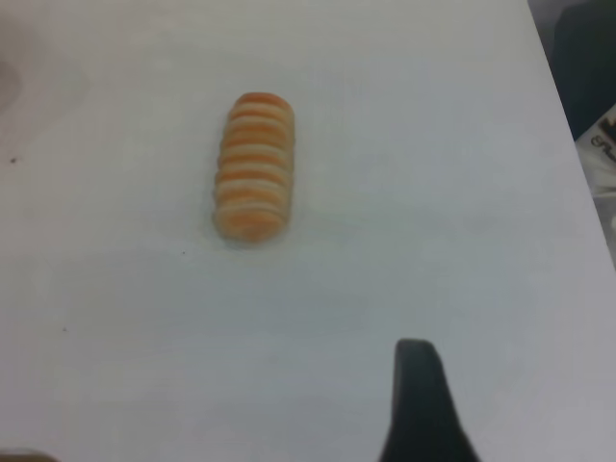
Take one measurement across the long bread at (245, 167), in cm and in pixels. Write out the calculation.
True size ≈ 6.3 cm
Endpoints: (217, 166), (294, 171)
Size in the image = √((294 − 217)² + (171 − 166)²) = 77 px
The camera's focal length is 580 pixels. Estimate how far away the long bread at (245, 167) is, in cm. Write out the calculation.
Depth = focal length × true size ÷ size in the image = 580 × 6.3 ÷ 77 = 47.5 cm
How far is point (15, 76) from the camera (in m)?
0.558
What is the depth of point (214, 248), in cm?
47.4
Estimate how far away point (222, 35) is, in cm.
60.7
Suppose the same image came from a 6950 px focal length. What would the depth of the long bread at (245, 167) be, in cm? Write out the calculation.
Depth = focal length × true size ÷ size in the image = 6950 × 6.3 ÷ 77 = 568.6 cm
